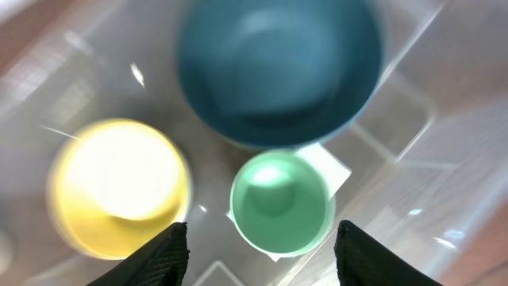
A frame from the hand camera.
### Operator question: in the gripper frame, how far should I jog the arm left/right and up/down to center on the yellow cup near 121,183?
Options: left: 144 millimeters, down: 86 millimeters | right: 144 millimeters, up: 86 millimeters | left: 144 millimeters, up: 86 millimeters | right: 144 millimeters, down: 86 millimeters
left: 144 millimeters, down: 86 millimeters

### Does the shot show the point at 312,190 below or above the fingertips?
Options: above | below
above

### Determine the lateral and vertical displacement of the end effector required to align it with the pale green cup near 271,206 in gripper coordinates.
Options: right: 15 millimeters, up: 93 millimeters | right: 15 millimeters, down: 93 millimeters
right: 15 millimeters, down: 93 millimeters

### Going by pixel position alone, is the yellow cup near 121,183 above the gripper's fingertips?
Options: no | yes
yes

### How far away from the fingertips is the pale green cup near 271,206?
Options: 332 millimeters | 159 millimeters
159 millimeters

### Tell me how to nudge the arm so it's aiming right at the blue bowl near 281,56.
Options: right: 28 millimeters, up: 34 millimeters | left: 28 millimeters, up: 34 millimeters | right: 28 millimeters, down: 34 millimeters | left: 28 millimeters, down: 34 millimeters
right: 28 millimeters, up: 34 millimeters

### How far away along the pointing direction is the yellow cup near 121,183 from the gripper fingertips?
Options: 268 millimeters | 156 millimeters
156 millimeters

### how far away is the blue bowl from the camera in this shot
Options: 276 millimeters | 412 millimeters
276 millimeters

